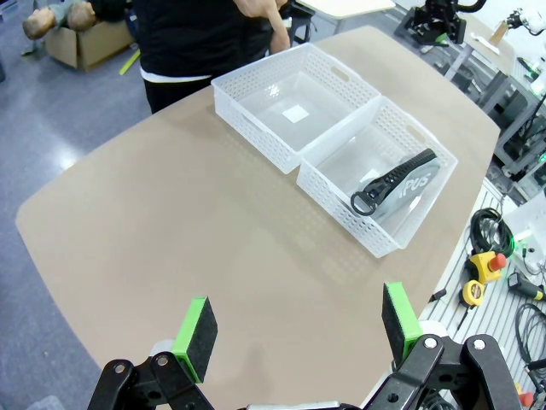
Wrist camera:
The spot at (221, 72) lies at roughly 694 millimeters from the camera.
Out of the spot at (340, 73) and the spot at (149, 321), closest to the camera is the spot at (149, 321).
The scene depth at the spot at (173, 270) is 422 millimeters.
The camera is separated from the spot at (536, 225) by 665 millimeters.
Taking depth into account, the spot at (479, 61) and the spot at (221, 72) are 3722 millimeters apart.
